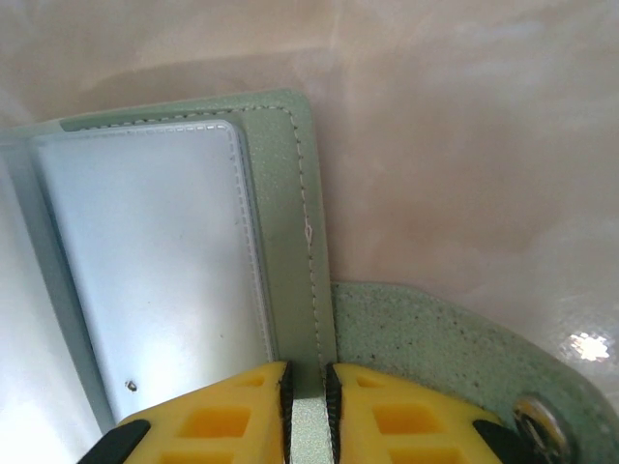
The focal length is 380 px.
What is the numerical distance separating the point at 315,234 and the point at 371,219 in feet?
0.039

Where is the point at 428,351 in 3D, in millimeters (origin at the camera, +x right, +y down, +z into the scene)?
(24, 23, 76)

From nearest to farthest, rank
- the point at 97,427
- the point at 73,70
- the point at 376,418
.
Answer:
the point at 376,418 < the point at 73,70 < the point at 97,427

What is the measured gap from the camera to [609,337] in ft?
0.230

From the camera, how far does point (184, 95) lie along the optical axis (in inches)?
3.26

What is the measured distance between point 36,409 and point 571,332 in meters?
0.146

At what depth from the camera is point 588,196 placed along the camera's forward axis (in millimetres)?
65

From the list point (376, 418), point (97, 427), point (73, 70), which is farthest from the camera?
point (97, 427)

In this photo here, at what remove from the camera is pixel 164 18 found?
0.079 m

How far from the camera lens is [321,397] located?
8.9 cm

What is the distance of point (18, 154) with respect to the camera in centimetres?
9.2

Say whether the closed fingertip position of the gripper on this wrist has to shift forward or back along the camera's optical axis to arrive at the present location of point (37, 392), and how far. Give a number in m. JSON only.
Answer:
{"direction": "forward", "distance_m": 0.021}

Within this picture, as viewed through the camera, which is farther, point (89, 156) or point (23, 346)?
point (23, 346)

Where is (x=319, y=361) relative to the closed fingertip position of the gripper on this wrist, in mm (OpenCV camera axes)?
(2, -7, -8)

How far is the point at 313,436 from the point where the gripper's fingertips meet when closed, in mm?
14

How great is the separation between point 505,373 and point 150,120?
3.37 inches

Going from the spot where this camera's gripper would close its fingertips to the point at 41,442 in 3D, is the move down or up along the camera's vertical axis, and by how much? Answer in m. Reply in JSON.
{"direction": "down", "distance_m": 0.031}

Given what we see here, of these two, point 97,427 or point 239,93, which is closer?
point 239,93

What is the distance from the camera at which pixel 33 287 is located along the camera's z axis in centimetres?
10.2

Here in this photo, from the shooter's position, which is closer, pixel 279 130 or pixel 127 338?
pixel 279 130

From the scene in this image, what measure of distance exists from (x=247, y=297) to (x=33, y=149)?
2.48 inches

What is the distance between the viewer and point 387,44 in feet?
0.222

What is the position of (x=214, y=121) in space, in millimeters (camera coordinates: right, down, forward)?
(-19, -23, 76)

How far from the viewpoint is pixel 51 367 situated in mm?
110

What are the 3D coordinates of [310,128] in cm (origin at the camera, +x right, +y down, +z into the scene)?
(0.0, -2.1, 7.3)

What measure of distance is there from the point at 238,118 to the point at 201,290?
40 millimetres
